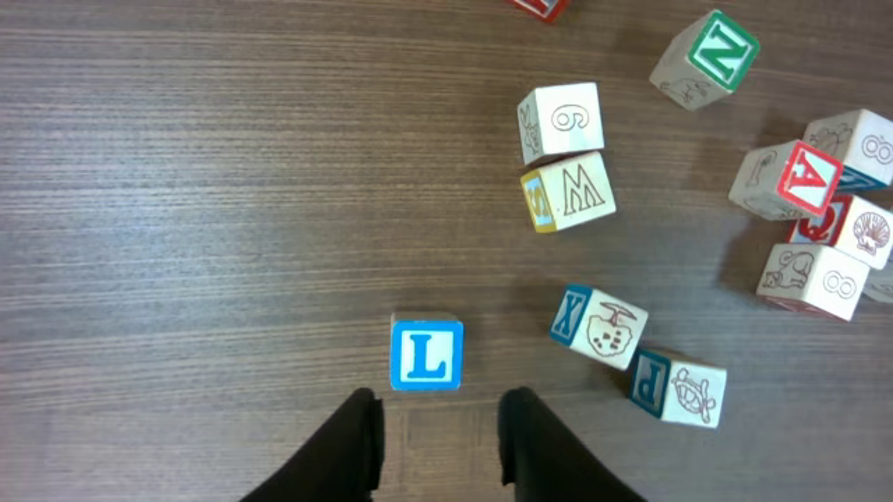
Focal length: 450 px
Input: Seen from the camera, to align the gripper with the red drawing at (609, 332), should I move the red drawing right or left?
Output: left
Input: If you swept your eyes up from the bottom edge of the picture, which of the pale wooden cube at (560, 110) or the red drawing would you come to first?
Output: the red drawing
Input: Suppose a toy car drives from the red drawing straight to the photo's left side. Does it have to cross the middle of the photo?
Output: yes
